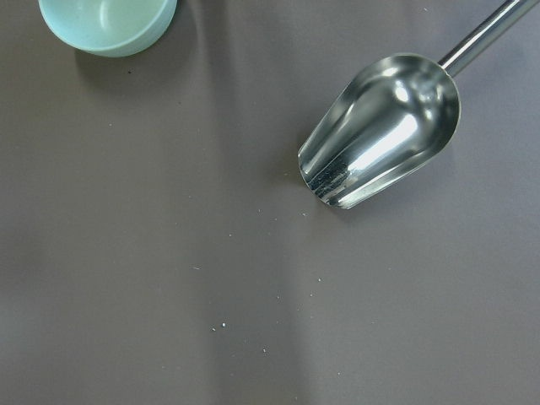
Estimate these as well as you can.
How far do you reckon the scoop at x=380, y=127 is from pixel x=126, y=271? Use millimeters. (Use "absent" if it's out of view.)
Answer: 280
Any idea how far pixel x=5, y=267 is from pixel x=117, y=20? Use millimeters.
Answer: 284
